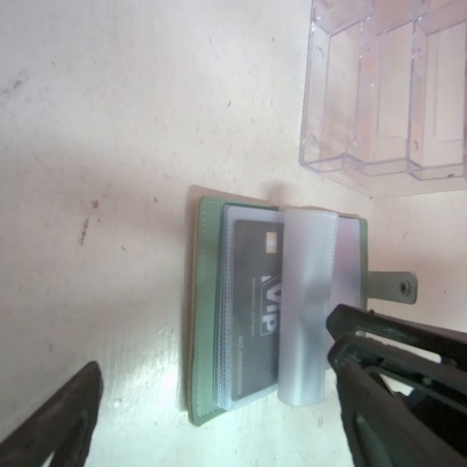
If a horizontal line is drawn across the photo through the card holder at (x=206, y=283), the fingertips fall below it.
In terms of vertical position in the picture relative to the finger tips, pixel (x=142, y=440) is further down.
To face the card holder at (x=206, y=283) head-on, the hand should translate 0.5 cm left and 0.4 cm up.
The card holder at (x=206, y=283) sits 13.6 cm from the camera.
